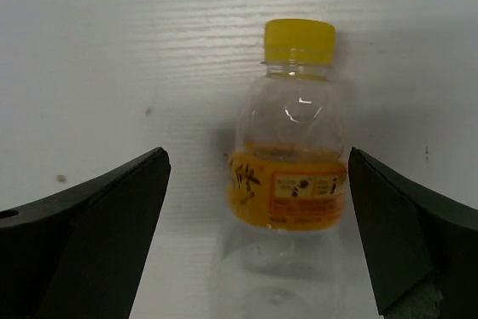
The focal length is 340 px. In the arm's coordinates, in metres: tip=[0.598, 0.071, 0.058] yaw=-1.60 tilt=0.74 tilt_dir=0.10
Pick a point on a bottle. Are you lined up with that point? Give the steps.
Bottle: at (276, 265)
Going straight down, the gripper lands at: (258, 156)
Offset right in the image ≈ 0.005 m
Offset up in the image ≈ -0.080 m
Image right, in the arm's axes = (cos(yaw), sin(yaw)) = (cos(-1.60), sin(-1.60)) = (-0.029, -1.000)
Image up, in the arm's axes = (-sin(yaw), cos(yaw)) = (1.000, -0.029)
Move = offset right × image right + offset up × image up = 0.005 × (-0.029, -1.000) + (-0.080) × (1.000, -0.029) = (-0.080, -0.003) m
New position = tip + move = (0.598, 0.071) + (-0.080, -0.003) = (0.518, 0.068) m
Length of the move = √((-0.080)² + (-0.003)²) = 0.080 m
Lined up (within 0.02 m)? 0.080 ≥ 0.02, so no
